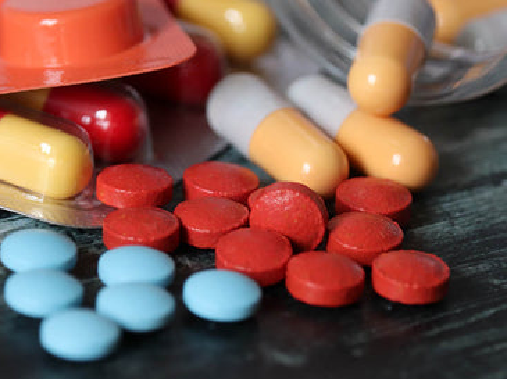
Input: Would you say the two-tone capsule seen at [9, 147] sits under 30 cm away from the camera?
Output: yep
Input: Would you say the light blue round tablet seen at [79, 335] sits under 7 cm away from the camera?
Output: nope
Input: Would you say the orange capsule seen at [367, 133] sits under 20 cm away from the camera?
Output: yep
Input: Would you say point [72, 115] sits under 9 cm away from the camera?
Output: nope
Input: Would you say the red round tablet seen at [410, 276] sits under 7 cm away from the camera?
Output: nope
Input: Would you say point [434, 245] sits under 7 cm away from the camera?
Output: nope
